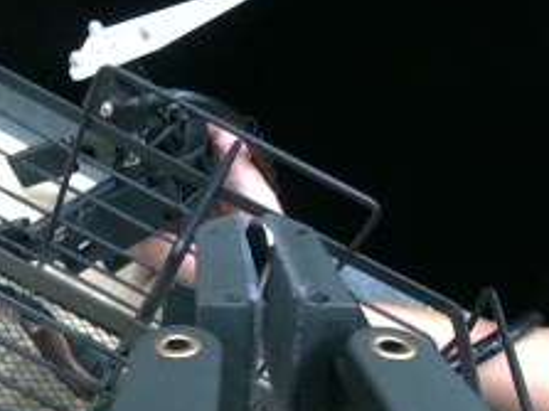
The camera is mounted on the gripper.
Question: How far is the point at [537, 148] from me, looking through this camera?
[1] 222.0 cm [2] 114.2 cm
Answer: 2

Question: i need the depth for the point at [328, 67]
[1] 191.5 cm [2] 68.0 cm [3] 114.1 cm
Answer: 3

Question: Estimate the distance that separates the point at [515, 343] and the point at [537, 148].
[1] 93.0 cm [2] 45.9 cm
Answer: 1

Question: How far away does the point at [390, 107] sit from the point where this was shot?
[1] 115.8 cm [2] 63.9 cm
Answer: 1

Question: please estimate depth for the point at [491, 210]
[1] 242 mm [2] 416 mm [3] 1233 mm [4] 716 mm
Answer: 3

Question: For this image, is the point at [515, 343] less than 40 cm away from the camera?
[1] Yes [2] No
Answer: 1

